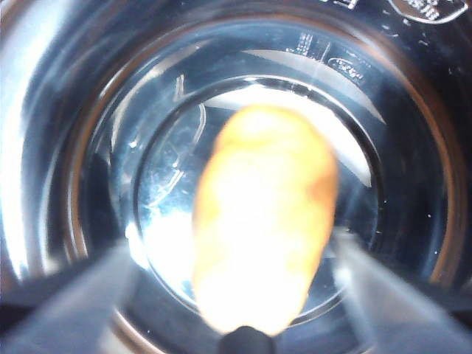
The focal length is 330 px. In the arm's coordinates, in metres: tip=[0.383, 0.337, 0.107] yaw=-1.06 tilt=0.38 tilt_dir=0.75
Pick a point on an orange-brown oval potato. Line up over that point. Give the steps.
Orange-brown oval potato: pixel (268, 189)
Spot straight below the gripper: (241, 240)
Offset right in the image ~ 0.010 m
Offset up in the image ~ 0.021 m
Image right, in the arm's axes = (cos(yaw), sin(yaw)) = (cos(-1.06), sin(-1.06)) = (0.489, -0.872)
Image up, in the arm's axes = (-sin(yaw), cos(yaw)) = (0.872, 0.489)
Move = offset right * image right + offset up * image up = 0.010 * (0.489, -0.872) + 0.021 * (0.872, 0.489) = (0.023, 0.002) m
New position = tip + move = (0.383, 0.337) + (0.023, 0.002) = (0.406, 0.339) m
Distance to move = sqrt(0.023**2 + 0.002**2) = 0.023 m
Lined up to begin with (within 0.02 m)? 0.023 >= 0.02, so no
